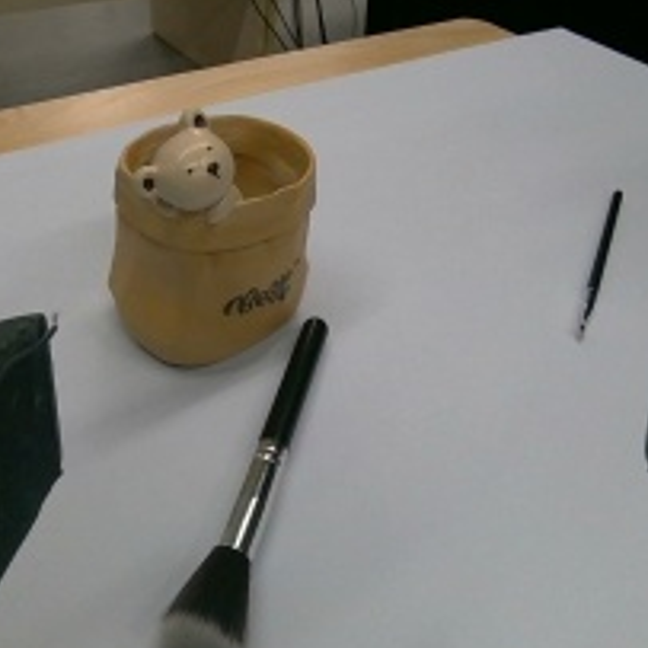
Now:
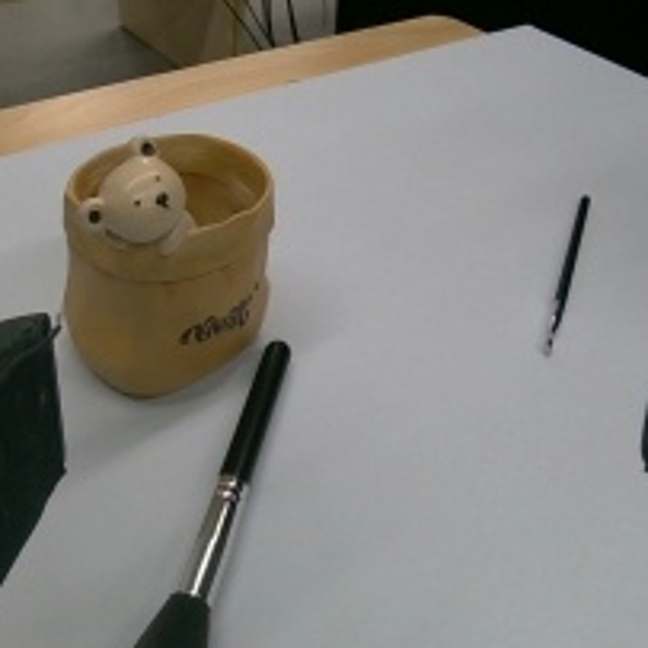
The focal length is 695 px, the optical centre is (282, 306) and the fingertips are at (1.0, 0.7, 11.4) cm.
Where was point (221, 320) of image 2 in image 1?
[263, 293]
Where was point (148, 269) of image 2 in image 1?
[196, 238]
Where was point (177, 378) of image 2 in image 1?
[218, 349]
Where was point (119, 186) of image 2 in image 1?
[172, 156]
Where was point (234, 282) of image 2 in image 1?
[276, 256]
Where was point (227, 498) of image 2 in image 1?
[266, 461]
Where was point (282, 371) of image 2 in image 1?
[319, 348]
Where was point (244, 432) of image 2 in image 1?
[283, 402]
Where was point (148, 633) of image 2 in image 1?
[191, 583]
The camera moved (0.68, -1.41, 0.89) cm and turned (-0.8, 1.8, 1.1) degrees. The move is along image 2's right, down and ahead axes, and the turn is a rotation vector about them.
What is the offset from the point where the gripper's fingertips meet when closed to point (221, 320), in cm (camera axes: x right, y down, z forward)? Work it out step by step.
Match in image 1: (263, 293)
Lens distortion: small
Corrected for the turn = (263, 293) rotated by (0.8, -1.8, -1.1) degrees = (241, 284)
Disparity in y = 284 − 320 = -36 px
Pixels from centre = 284 − 306 = -22 px
Depth = (focal length × move down − pixels from centre × move ahead) ÷ disparity = (695 × (-1.41) − (-22) × 0.89) ÷ (-36) = (-979.95 − (-19.58)) ÷ (-36) = -960.37 ÷ (-36) = 26.7 cm
Right of the camera = (x − centre x) × depth ÷ focal length = (221 − 282) × 26.7 ÷ 695 = -2.3 cm
Down from the camera = (y − centre y) × depth ÷ focal length = (320 − 306) × 26.7 ÷ 695 = 0.5 cm
From the fingertips = (right, down, depth) − fingertips = (-2.3, 0.5, 26.7) − (1.0, 0.7, 11.4) = (-3.3, -0.2, 15.3) cm
Is that point where the fingertips would close? no
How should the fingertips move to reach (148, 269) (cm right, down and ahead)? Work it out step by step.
Match in image 1: (196, 238)
Lens distortion: small
Corrected for the turn = (196, 238) rotated by (0.8, -1.8, -1.1) degrees = (172, 230)
Disparity in y = 230 − 269 = -39 px
Pixels from centre = 230 − 306 = -76 px
Depth = (focal length × move down − pixels from centre × move ahead) ÷ disparity = (695 × (-1.41) − (-76) × 0.89) ÷ (-39) = (-979.95 − (-67.64)) ÷ (-39) = -912.31 ÷ (-39) = 23.4 cm
Right of the camera = (x − centre x) × depth ÷ focal length = (148 − 282) × 23.4 ÷ 695 = -4.5 cm
Down from the camera = (y − centre y) × depth ÷ focal length = (269 − 306) × 23.4 ÷ 695 = -1.2 cm
From the fingertips = (right, down, depth) − fingertips = (-4.5, -1.2, 23.4) − (1.0, 0.7, 11.4) = (-5.5, -1.9, 12.0) cm
Is that point where the fingertips would close? no
